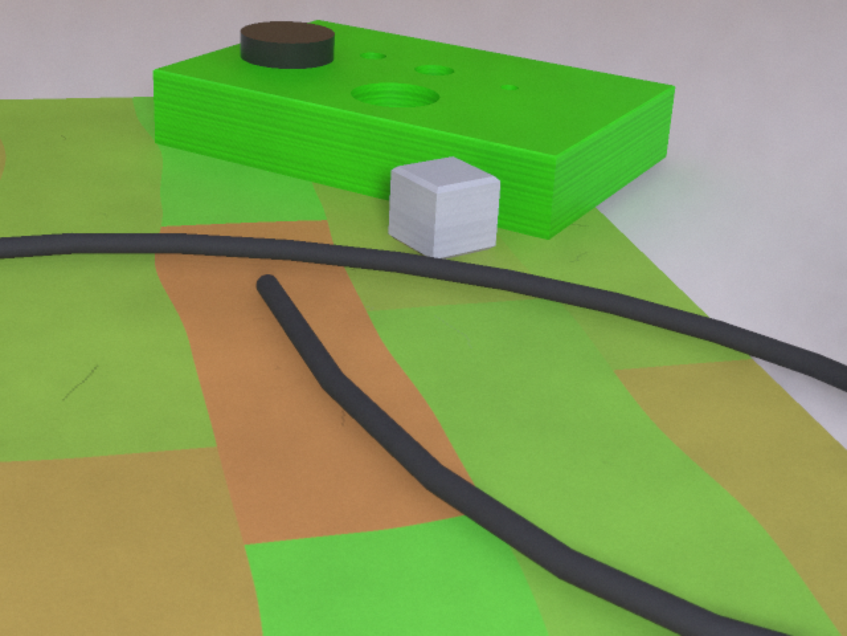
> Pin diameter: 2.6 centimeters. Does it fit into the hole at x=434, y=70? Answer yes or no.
no
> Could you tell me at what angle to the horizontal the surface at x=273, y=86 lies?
0°
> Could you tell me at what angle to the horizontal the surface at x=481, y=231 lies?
90°
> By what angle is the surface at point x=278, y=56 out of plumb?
0°
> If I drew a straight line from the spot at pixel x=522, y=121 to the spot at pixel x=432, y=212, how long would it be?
5.6 centimeters
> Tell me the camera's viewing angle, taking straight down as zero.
65°
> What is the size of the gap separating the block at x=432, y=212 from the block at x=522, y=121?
0.7 centimeters
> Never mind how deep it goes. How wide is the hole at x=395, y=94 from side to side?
2.6 centimeters
